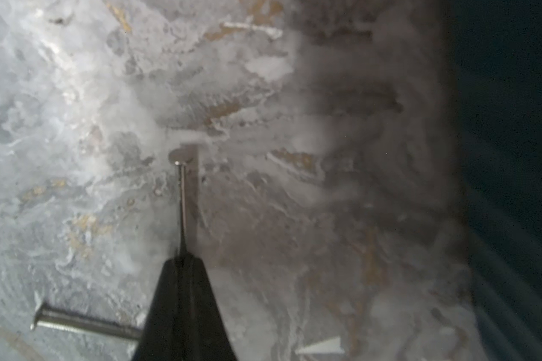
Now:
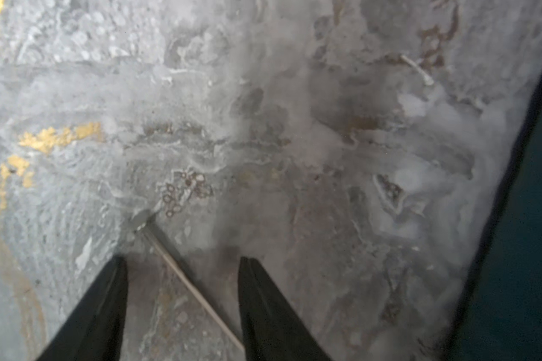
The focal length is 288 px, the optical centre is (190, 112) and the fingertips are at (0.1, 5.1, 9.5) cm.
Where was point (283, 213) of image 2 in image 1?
[189, 221]
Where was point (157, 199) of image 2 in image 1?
[67, 247]
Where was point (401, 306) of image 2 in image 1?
[385, 265]
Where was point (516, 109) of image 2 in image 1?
[422, 7]
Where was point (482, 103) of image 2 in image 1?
[366, 23]
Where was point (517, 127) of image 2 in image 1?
[436, 27]
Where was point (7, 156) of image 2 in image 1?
out of view
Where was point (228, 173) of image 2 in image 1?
[113, 206]
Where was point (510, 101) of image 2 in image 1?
[407, 2]
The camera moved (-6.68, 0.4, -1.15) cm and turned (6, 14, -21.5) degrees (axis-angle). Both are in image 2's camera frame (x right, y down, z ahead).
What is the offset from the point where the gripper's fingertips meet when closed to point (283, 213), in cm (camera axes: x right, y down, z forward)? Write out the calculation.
Match in image 1: (189, 221)
Lens distortion: small
Without the rotation = (189, 221) rotated by (-6, -14, 21.5) degrees = (66, 240)
Disparity in x = 66 - 283 = -217 px
Pixels from centre = 66 - 190 = -124 px
Depth = (focal length × move right - pixels from centre × move ahead) / disparity = (288 × (-6.68) - (-124) × (-1.15)) / (-217) = (-1923.84 - 142.6) / (-217) = -2066.44 / (-217) = 9.5 cm
Right of the camera ≈ 3.1 cm
Down from the camera ≈ 3.1 cm
Offset = (right, down, depth) - fingertips = (3.1, 3.1, 9.5) - (0.1, 5.1, 9.5) = (3.0, -2.0, 0.0) cm
Would the fingertips close on that exact spot? maybe
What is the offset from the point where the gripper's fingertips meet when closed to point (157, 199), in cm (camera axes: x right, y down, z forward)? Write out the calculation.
Match in image 1: (67, 247)
Lens distortion: small
Without the rotation = (67, 247) rotated by (-6, -14, 21.5) degrees = (-98, 230)
Disparity in x = -98 - 157 = -255 px
Pixels from centre = -98 - 190 = -288 px
Depth = (focal length × move right - pixels from centre × move ahead) / disparity = (288 × (-6.68) - (-288) × (-1.15)) / (-255) = (-1923.84 - 331.2) / (-255) = -2255.04 / (-255) = 8.8 cm
Right of the camera ≈ -1.0 cm
Down from the camera ≈ 2.5 cm
Offset = (right, down, depth) - fingertips = (-1.0, 2.5, 8.8) - (0.1, 5.1, 9.5) = (-1.1, -2.6, -0.7) cm
Would the fingertips close on that exact spot? no
